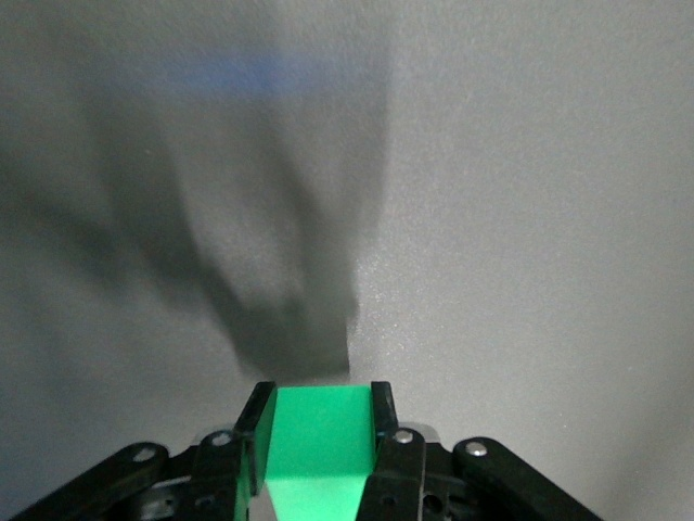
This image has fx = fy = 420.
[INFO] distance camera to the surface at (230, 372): 6.8 in.
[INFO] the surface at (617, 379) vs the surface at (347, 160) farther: The surface at (617, 379).
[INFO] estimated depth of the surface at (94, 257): 5.4 in.
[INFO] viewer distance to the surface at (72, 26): 4.1 in.
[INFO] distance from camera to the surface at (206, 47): 4.4 in.
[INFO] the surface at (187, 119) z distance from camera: 4.7 in.
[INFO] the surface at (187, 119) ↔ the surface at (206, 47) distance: 0.8 in.
